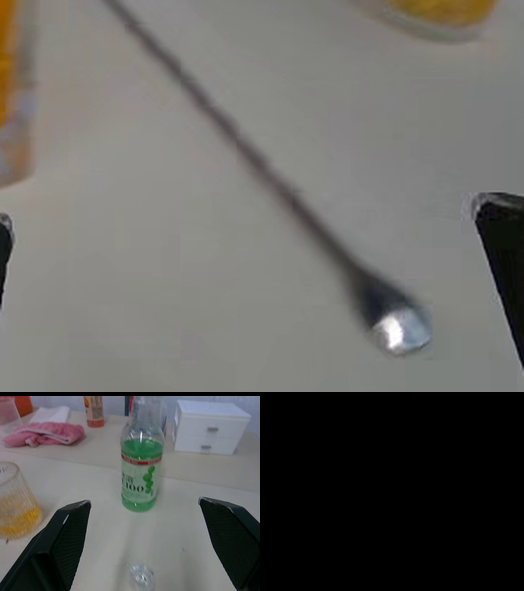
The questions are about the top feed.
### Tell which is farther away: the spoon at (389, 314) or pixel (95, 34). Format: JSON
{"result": "pixel (95, 34)"}

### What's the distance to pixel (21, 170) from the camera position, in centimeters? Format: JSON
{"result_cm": 22.2}

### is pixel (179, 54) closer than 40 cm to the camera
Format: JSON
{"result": true}

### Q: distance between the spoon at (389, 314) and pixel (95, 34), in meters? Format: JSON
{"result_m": 0.177}

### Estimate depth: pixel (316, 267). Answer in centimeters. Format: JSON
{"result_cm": 22.5}

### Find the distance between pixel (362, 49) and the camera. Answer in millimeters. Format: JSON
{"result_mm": 342}

